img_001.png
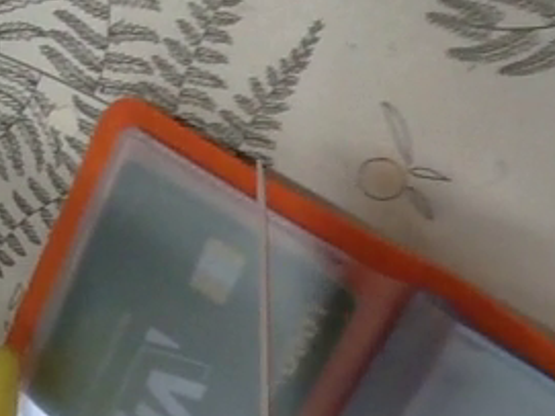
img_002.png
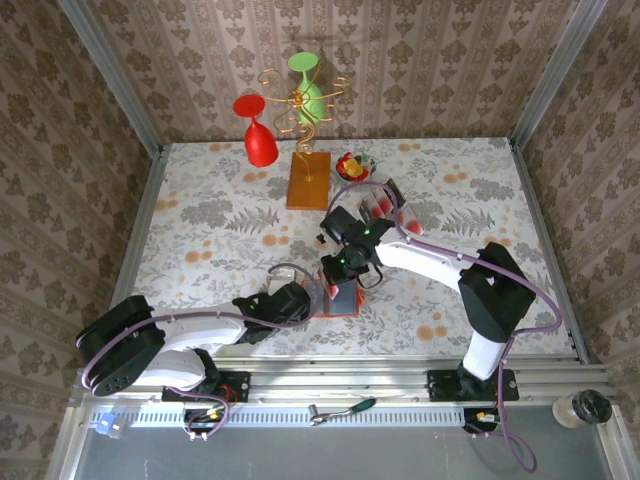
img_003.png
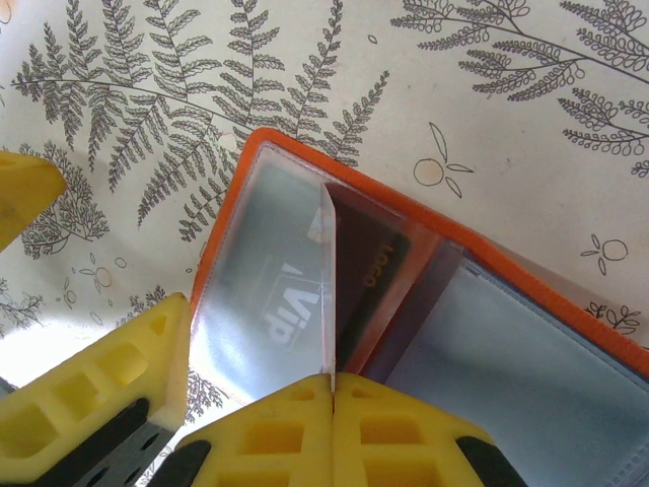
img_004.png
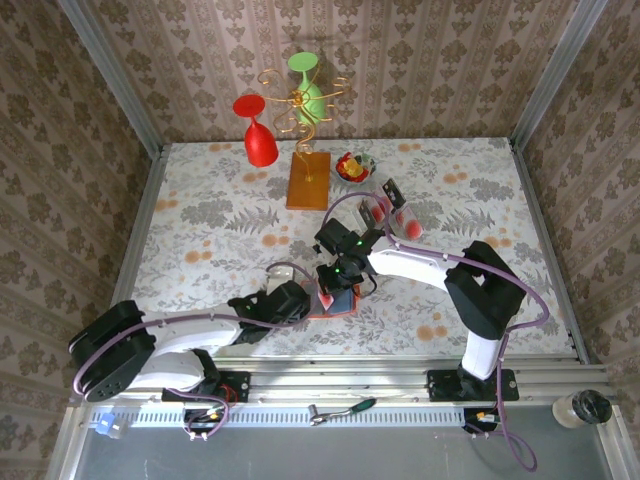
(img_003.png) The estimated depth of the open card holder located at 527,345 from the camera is 0.109 m.
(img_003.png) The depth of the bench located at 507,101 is 0.103 m.
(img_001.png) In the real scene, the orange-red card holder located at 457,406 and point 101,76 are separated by 0.095 m, point to point.
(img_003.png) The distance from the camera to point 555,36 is 0.097 m.
